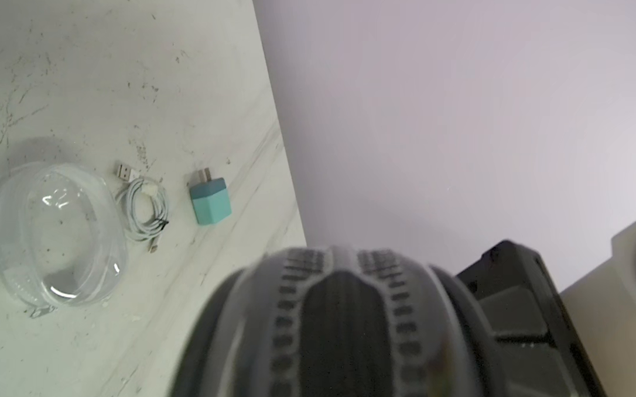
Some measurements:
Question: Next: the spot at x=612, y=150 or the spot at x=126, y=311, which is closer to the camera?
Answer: spot at x=126, y=311

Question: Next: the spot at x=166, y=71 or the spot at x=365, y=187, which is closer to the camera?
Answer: spot at x=166, y=71

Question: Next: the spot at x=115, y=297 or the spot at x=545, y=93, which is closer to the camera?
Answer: spot at x=115, y=297

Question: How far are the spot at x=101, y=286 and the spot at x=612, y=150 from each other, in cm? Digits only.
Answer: 74.5

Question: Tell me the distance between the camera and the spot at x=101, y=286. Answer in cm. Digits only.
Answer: 37.1

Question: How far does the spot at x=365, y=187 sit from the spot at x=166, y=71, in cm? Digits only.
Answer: 43.2

